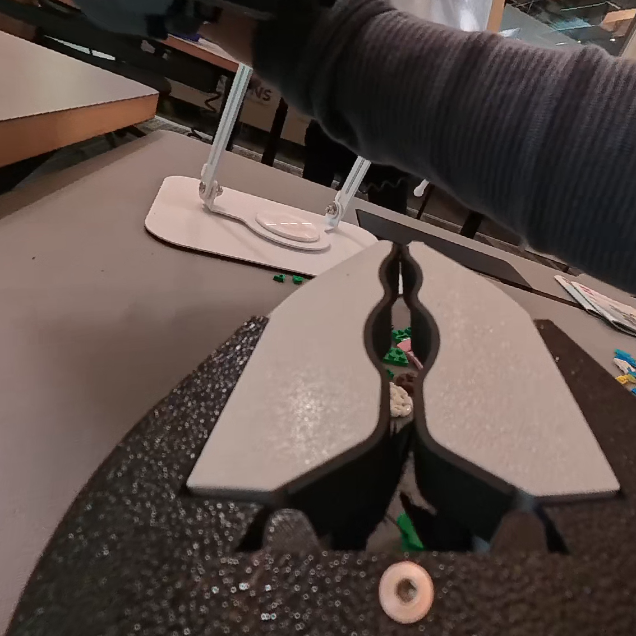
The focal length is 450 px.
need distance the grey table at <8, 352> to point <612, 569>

Approx. 23.5 cm.

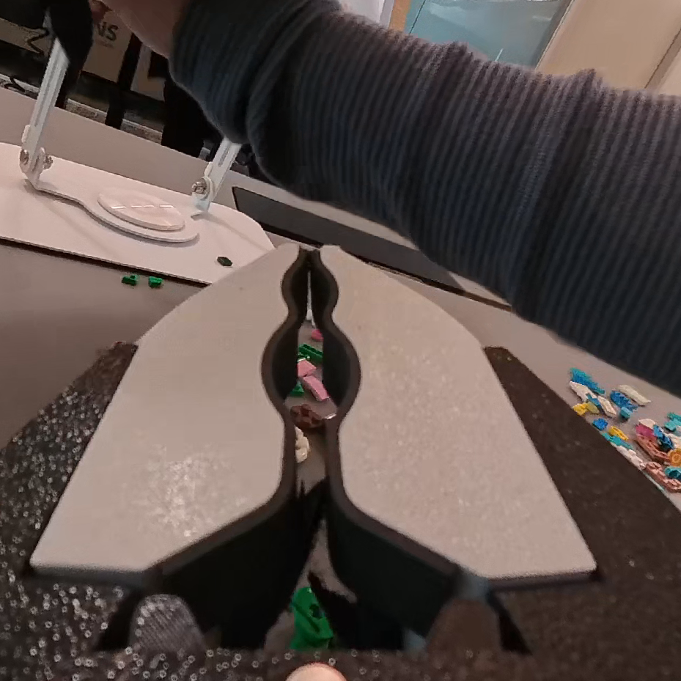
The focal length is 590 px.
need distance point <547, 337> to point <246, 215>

Approx. 32.3 cm.

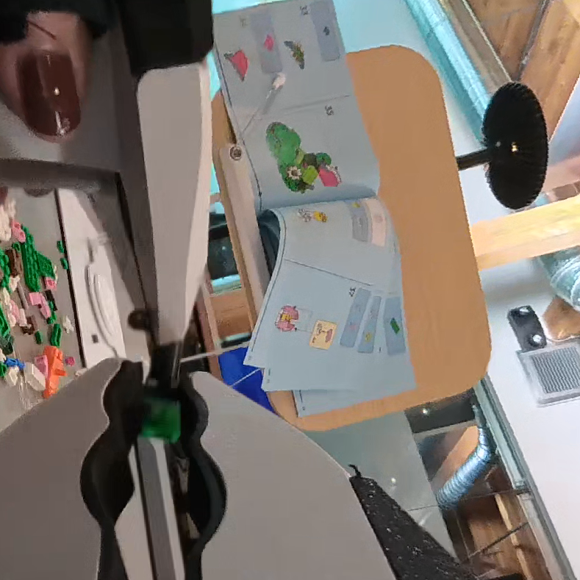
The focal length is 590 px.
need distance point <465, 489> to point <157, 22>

Approx. 451.5 cm.

